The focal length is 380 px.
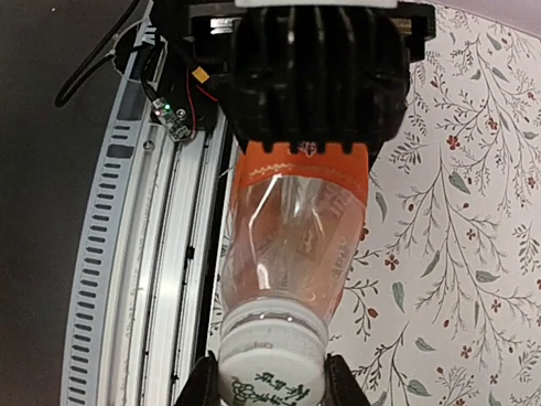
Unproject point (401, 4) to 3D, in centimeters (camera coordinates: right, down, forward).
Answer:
(5.0, -7.3, 12.1)

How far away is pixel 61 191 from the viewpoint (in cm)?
35.3

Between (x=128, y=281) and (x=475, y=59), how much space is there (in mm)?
512

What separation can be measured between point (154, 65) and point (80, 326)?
293 mm

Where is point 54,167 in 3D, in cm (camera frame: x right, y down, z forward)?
(-23.3, -3.6, 35.9)

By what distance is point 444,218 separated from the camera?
1.239 ft

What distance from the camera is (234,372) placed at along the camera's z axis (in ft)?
0.28

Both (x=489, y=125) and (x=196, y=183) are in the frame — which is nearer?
(x=196, y=183)

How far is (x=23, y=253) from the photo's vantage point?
0.33 metres

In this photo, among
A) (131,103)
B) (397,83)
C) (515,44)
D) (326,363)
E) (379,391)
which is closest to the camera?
(397,83)

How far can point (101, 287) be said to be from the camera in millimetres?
333

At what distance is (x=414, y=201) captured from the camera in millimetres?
380

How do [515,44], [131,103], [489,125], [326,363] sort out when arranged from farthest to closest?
[515,44] → [489,125] → [131,103] → [326,363]

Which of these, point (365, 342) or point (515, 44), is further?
point (515, 44)

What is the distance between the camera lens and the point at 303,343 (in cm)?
8.6

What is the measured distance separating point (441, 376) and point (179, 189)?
33.1cm

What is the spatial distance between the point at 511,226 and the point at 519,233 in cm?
1.4

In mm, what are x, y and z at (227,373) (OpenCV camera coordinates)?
(-10, 41, 85)

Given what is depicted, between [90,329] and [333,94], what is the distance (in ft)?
1.14

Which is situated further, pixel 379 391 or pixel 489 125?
pixel 489 125

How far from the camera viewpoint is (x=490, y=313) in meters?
0.35

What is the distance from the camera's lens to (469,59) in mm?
440

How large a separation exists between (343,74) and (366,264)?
319 millimetres
